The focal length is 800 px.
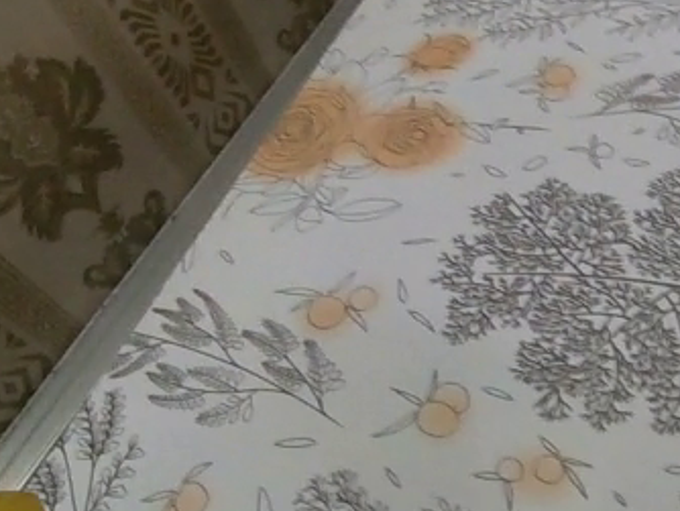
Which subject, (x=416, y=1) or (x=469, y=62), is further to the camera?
(x=416, y=1)

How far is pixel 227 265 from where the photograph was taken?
0.821ft

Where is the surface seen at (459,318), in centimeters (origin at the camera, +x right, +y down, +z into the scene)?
(3.2, 1.7, 21.1)

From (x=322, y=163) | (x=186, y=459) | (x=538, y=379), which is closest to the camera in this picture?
(x=538, y=379)

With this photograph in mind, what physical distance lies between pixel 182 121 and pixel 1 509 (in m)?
0.265

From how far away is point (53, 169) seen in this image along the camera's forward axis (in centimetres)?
29.8

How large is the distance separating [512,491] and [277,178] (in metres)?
0.132

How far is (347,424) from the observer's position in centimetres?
20.4

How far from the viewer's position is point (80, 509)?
0.711ft

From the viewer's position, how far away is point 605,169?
222 millimetres

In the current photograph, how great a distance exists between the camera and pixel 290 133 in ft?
0.908

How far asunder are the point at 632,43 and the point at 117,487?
0.666ft

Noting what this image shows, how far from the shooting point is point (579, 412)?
184mm

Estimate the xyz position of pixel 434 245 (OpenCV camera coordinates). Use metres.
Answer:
(0.028, -0.003, 0.228)

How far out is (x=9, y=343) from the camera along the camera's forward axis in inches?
11.87

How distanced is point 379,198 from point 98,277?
0.136 metres

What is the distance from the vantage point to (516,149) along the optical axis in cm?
23.8

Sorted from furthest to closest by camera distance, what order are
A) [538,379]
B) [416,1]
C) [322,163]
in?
1. [416,1]
2. [322,163]
3. [538,379]

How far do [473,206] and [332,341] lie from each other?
0.186ft

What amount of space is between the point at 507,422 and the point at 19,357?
7.72 inches

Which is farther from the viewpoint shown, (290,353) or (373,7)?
(373,7)

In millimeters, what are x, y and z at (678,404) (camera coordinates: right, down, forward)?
(78, 34, 176)

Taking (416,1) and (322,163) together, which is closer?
(322,163)
